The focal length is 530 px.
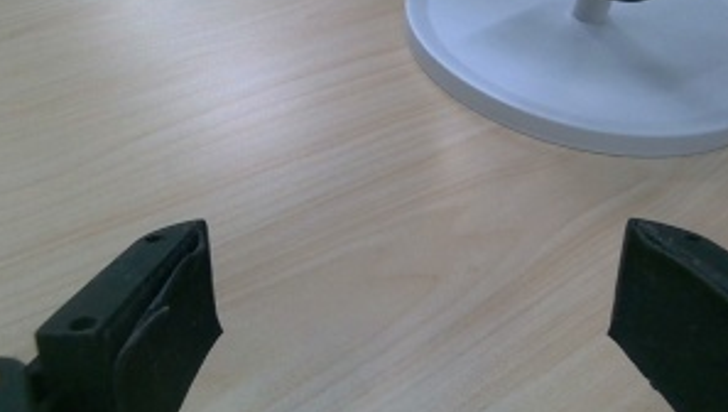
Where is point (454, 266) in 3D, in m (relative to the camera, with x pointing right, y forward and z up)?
(0.034, 0.199, -0.023)

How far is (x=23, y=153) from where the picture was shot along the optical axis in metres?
0.231

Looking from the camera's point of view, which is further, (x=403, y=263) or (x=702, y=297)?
(x=403, y=263)

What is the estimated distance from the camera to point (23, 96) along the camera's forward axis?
0.841 ft

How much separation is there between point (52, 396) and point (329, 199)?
157mm

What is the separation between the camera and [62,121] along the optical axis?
246 mm

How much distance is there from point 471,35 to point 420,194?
110 mm

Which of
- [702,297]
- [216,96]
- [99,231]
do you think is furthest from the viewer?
[216,96]

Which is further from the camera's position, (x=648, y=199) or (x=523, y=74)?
(x=523, y=74)

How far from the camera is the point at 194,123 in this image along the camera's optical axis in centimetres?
24.7

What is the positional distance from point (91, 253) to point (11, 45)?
162 millimetres

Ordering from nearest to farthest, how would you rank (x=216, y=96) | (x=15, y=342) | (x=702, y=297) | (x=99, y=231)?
(x=702, y=297) → (x=15, y=342) → (x=99, y=231) → (x=216, y=96)

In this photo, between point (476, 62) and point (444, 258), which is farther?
point (476, 62)

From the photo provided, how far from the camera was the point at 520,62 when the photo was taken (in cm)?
26.8

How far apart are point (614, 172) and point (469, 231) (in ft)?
0.252

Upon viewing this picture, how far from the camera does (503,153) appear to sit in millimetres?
240

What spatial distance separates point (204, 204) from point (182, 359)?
0.450 feet

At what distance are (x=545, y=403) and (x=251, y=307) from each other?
0.102 m

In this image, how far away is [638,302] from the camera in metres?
0.089

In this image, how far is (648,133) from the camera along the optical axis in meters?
0.234

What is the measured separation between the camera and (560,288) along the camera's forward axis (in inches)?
7.63

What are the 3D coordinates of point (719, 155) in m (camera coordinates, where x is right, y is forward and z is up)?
(0.163, 0.243, 0.023)

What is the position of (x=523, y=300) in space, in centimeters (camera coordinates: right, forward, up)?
(5.7, 19.0, -3.4)
